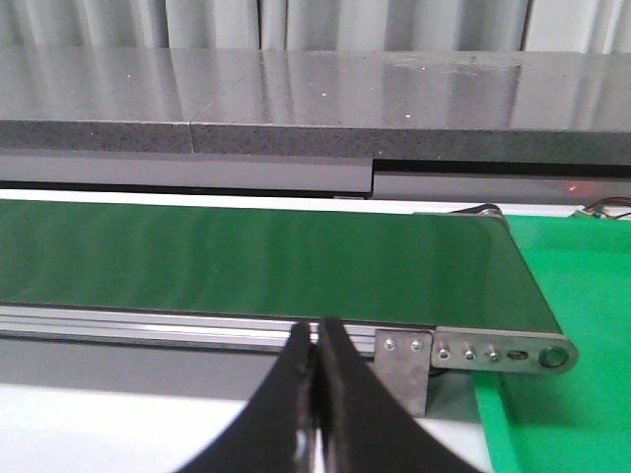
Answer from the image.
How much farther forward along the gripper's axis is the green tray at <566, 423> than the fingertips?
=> 13.9 centimeters.
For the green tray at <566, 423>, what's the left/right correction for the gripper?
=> 15.4 centimeters to the right.
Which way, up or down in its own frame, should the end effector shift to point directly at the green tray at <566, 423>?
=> Down.
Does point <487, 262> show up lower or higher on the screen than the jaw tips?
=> Higher.
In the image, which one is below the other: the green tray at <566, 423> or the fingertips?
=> The green tray at <566, 423>.
